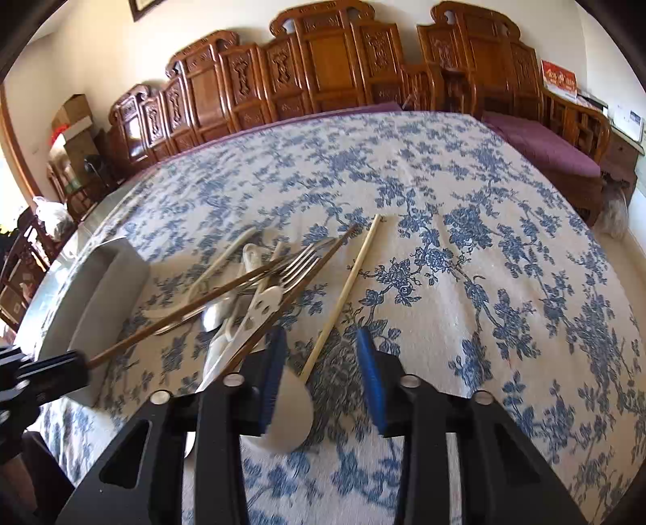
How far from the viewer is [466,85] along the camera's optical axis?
1.660 ft

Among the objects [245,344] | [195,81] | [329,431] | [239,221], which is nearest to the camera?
[329,431]

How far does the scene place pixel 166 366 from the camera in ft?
0.563

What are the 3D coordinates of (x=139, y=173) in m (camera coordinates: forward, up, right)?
(1.322, 0.710, -1.306)

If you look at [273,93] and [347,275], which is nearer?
[347,275]

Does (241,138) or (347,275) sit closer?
(347,275)

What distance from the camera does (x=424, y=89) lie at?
597 millimetres

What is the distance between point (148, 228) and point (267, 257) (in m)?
0.285

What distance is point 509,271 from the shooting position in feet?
0.544

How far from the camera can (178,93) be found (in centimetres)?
102.1

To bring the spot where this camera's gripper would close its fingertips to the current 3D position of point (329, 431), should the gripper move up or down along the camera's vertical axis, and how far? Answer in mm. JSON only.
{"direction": "down", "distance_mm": 56}

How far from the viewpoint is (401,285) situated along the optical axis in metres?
0.183

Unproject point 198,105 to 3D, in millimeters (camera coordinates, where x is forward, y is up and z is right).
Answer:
(1068, 966, -715)

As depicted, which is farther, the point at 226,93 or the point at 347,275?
the point at 226,93

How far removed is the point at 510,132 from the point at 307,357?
3.091 ft

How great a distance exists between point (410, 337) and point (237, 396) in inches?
4.80

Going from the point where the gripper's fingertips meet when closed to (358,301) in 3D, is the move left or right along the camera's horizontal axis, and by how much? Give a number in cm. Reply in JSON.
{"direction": "right", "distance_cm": 2.6}

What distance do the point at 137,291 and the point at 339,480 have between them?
0.286 metres

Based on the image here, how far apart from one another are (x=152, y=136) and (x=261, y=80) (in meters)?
0.863

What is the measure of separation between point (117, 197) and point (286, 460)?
0.945 m

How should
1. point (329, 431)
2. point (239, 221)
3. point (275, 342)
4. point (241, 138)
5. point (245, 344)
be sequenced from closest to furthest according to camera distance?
point (275, 342) < point (329, 431) < point (245, 344) < point (239, 221) < point (241, 138)

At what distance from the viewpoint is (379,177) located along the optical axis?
0.294 metres

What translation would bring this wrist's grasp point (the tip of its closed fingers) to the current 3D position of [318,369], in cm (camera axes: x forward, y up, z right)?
(2.4, -2.6, -0.3)

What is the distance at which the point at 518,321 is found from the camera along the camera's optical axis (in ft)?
0.454

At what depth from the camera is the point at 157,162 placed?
1305mm

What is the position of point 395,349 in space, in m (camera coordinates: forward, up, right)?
(0.152, -0.050, 0.048)

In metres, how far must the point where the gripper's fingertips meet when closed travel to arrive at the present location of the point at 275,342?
0.036
